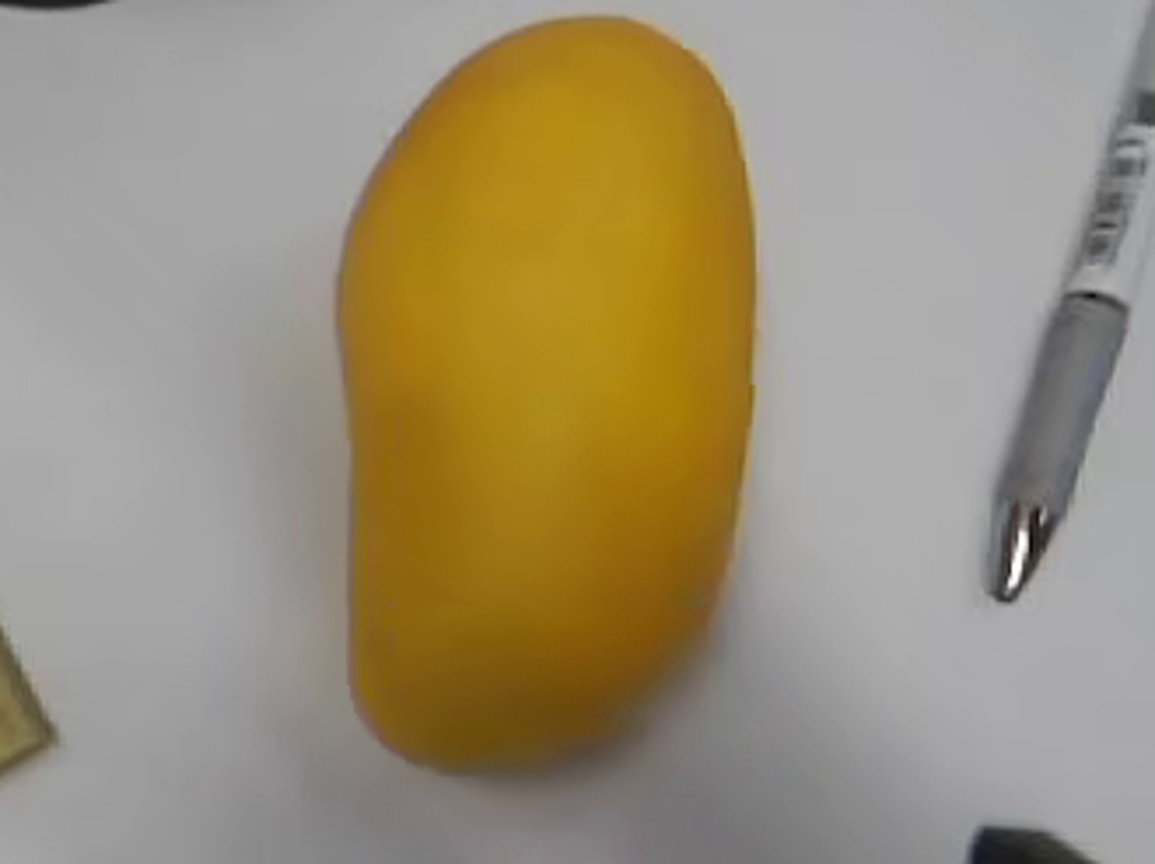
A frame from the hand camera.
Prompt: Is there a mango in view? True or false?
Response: True

